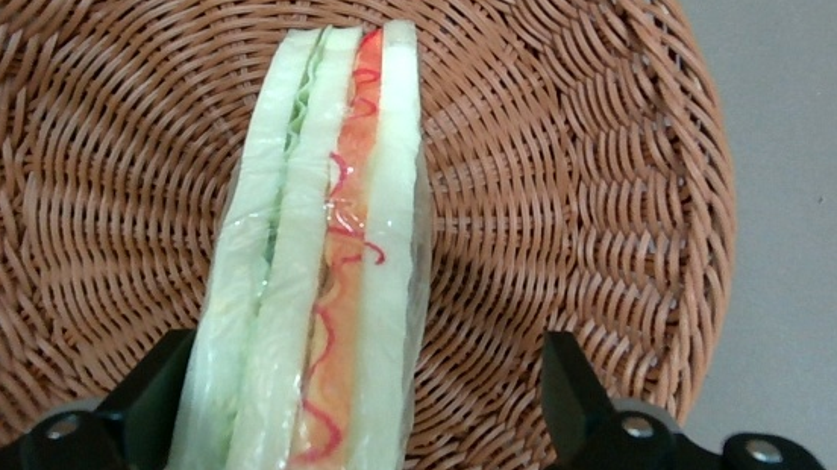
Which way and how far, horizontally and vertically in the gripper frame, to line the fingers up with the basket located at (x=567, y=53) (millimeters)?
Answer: 66 millimeters to the right and 79 millimeters up.
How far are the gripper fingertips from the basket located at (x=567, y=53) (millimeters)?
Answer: 120 millimeters.
